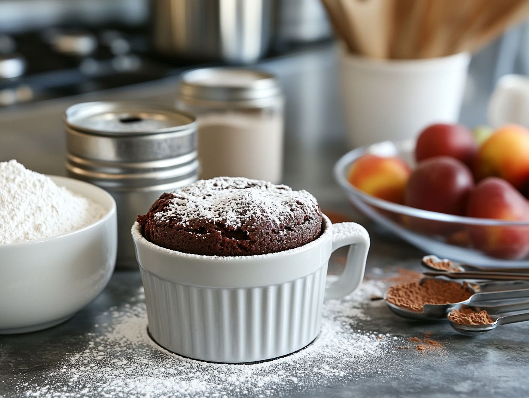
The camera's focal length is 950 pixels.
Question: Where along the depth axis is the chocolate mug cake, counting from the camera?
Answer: About 51.4 centimetres.

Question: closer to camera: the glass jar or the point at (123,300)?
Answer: The point at (123,300).

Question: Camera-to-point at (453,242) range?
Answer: About 62.0 centimetres.

